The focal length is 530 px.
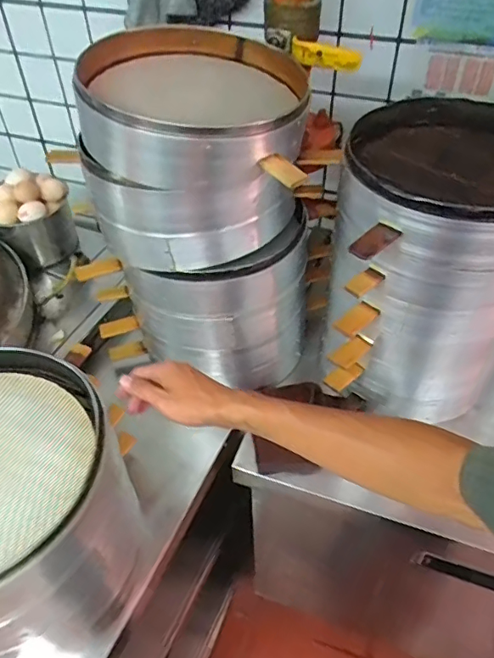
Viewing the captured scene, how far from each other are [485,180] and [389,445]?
1.224 ft

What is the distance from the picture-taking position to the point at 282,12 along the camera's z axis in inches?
27.91

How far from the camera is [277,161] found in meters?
0.589

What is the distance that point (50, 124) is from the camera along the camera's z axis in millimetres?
1201

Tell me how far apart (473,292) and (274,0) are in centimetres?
46.9

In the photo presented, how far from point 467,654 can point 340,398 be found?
0.681m

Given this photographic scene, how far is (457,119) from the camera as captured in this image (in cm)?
73.9

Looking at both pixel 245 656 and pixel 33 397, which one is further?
pixel 245 656

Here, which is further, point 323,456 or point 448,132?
point 448,132

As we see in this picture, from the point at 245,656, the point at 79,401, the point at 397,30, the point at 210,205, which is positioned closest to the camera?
the point at 79,401

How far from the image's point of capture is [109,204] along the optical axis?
67.1 cm

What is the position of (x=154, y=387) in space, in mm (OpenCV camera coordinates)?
(-95, 60, 540)

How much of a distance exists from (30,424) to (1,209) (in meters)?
0.541

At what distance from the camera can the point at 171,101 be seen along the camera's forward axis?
2.128ft

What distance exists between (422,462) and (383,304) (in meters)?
0.284

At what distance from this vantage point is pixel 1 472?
550 mm

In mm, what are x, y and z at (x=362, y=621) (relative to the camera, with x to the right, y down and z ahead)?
(256, 649, 1166)

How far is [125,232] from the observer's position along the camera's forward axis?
0.689m

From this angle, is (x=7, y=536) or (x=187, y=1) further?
(x=187, y=1)

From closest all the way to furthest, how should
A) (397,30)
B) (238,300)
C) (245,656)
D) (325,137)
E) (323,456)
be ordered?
(323,456)
(238,300)
(397,30)
(325,137)
(245,656)

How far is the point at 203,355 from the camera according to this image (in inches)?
32.11

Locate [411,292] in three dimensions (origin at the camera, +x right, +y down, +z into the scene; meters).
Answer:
(0.203, -0.045, 0.652)

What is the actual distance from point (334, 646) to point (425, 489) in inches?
43.45
